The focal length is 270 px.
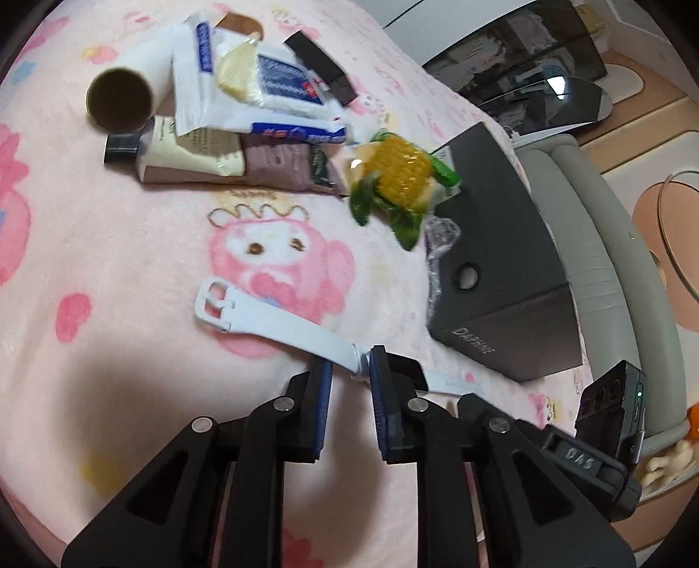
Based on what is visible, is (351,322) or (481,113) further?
(481,113)

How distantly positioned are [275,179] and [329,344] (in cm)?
8.8

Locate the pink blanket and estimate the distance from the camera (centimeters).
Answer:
[131,262], 7.2 centimeters

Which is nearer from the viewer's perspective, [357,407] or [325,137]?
[357,407]

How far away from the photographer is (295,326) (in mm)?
104

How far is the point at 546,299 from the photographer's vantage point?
0.142 metres

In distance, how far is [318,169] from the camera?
0.512 ft

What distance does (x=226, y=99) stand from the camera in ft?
0.308

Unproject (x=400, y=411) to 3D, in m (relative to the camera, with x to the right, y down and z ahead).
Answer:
(0.016, 0.039, 0.075)

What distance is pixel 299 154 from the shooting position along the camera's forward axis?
0.142 m

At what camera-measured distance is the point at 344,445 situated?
4.18 inches

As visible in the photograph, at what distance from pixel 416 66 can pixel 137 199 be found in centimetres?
118.7

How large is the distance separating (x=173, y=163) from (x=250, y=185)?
0.144 feet

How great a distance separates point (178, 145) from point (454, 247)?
0.207 m

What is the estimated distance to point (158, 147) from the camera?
77 mm

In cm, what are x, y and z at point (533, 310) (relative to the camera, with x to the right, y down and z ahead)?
(13.1, 1.9, 15.6)

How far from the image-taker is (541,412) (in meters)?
0.304

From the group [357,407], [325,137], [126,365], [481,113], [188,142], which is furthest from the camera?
[481,113]
